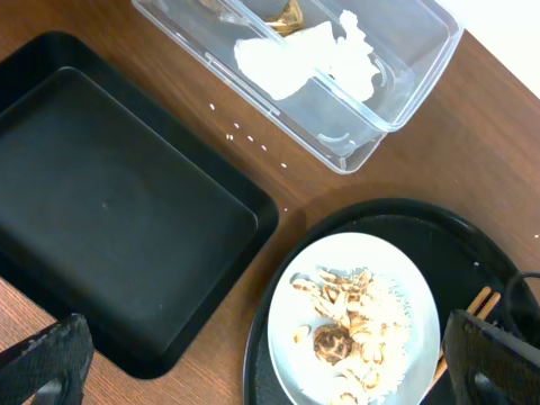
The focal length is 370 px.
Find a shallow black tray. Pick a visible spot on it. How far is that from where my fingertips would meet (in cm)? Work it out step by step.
Where the fingertips would meet: at (266, 332), depth ≈ 9.5 cm
Shallow black tray: at (102, 214), depth ≈ 33.1 cm
Forward = object depth − fingertip depth = 33.1 − 9.5 = 23.6 cm
Right of the fingertips ≈ -15.2 cm
Down from the fingertips ≈ -2.4 cm
Total distance = √(forward² + right² + down²) = √(23.6² + (-15.2)² + (-2.4)²) = 28.2 cm
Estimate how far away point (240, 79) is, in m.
0.402
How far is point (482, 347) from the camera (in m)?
0.079
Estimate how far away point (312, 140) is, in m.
0.410
